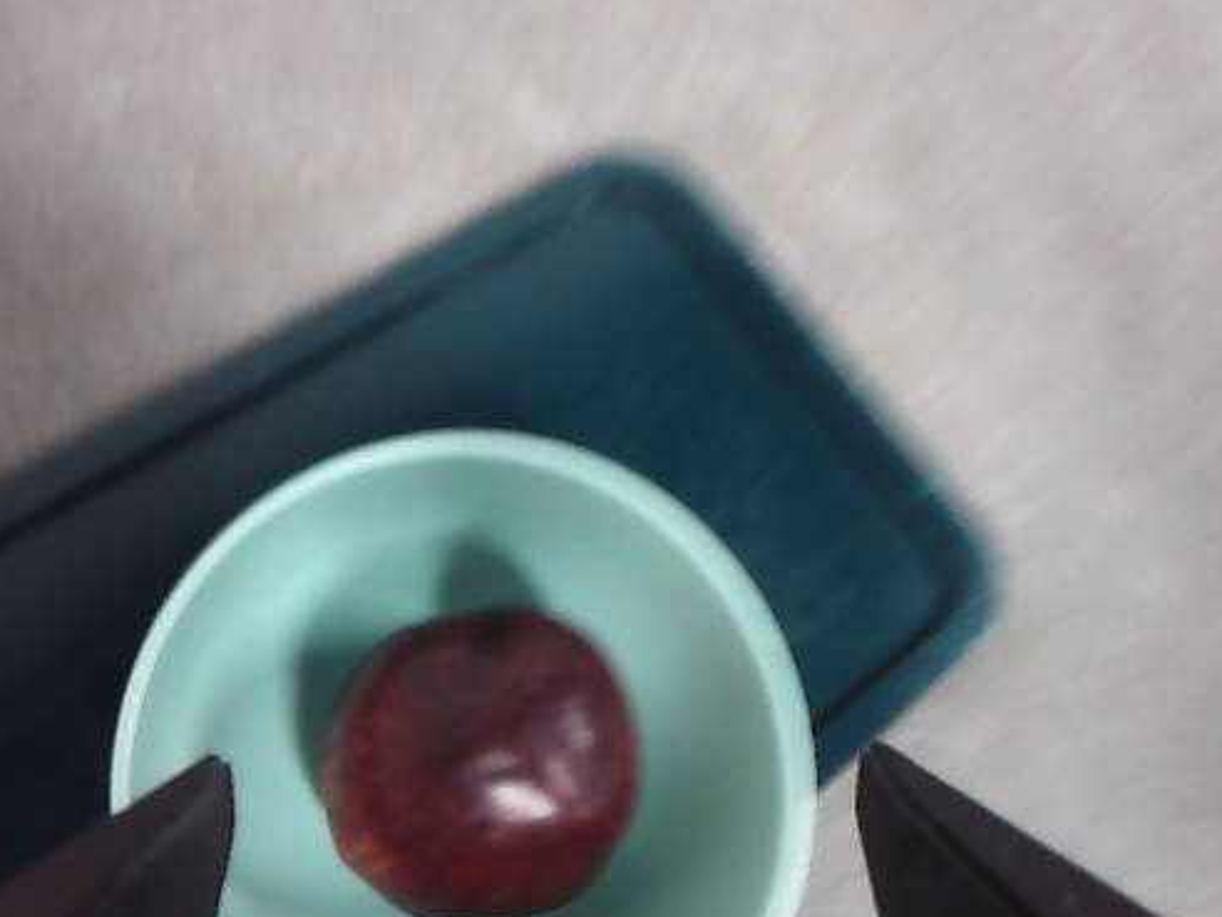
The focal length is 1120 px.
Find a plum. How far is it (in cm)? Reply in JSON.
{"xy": [478, 766], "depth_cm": 20.7}
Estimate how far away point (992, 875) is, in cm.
9.2
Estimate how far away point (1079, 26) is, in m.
0.374
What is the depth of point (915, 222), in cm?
33.3
